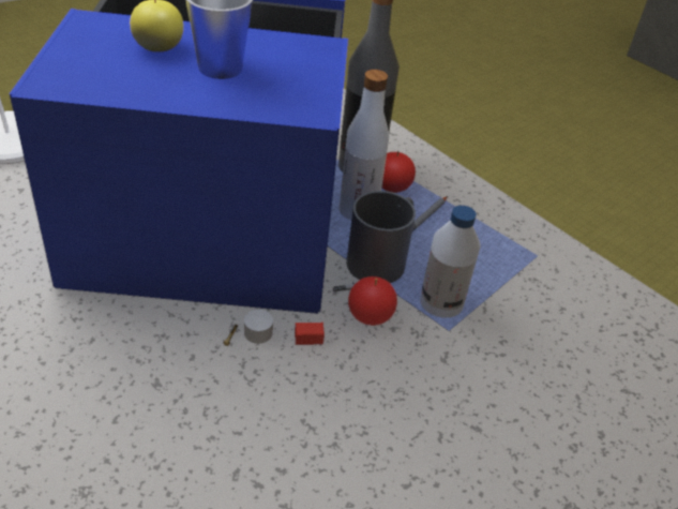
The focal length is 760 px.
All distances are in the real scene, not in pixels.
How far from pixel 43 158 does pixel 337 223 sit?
0.44 meters

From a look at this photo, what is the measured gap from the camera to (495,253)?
3.703 feet

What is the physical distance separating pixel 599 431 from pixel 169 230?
0.57 meters

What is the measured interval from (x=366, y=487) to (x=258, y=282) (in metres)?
0.29

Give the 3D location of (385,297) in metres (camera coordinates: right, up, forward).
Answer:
(0.058, -0.054, 0.965)

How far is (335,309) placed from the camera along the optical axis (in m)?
1.02

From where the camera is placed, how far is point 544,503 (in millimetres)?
829

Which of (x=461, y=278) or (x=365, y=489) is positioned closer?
(x=365, y=489)

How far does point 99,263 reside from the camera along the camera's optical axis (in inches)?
37.96

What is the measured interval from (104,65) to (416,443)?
0.56 metres

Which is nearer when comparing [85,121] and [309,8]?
[85,121]

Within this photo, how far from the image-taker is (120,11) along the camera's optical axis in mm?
1099

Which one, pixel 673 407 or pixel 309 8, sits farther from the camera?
pixel 309 8

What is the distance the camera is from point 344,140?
3.960ft

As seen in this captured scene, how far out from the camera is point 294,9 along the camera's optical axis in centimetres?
108.3

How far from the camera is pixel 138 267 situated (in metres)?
0.97

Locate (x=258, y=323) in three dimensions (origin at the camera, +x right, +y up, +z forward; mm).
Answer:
(-100, -86, 954)
